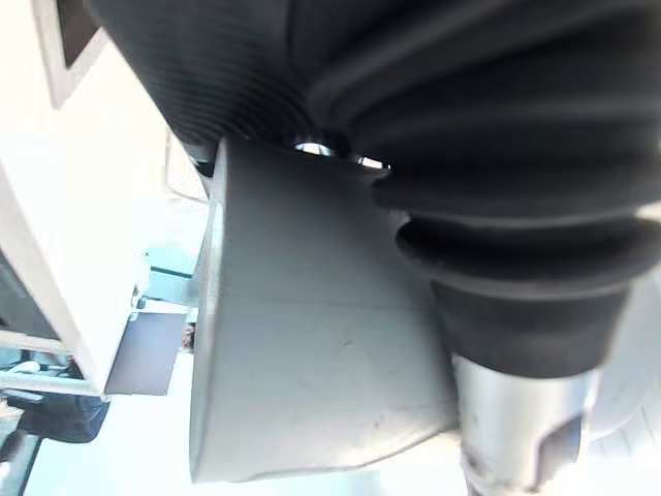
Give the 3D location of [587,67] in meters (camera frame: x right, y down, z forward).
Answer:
(0.034, -0.026, 0.043)

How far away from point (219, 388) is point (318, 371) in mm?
20

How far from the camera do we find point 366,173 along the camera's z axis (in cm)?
8.0

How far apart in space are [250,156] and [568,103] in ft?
0.200

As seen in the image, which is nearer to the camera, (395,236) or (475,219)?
(475,219)

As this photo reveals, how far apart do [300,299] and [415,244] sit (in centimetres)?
2.8

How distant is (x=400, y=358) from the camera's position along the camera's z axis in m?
0.076

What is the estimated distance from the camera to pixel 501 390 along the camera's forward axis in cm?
6.8

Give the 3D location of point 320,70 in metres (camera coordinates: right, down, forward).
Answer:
(-0.004, -0.036, 0.061)

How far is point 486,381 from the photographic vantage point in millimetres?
69

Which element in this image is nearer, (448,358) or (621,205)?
(621,205)

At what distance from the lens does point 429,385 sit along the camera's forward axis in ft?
0.260

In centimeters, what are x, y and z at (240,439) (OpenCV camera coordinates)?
(-2.1, 3.7, 6.2)

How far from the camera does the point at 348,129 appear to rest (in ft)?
0.223

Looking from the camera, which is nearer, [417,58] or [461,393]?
[417,58]

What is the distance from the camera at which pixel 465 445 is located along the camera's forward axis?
80 millimetres

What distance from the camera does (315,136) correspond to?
8.1cm

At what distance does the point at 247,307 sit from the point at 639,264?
7.1 cm

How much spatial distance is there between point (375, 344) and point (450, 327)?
1.8 cm

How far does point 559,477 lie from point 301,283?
74 mm

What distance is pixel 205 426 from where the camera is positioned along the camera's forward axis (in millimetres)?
61
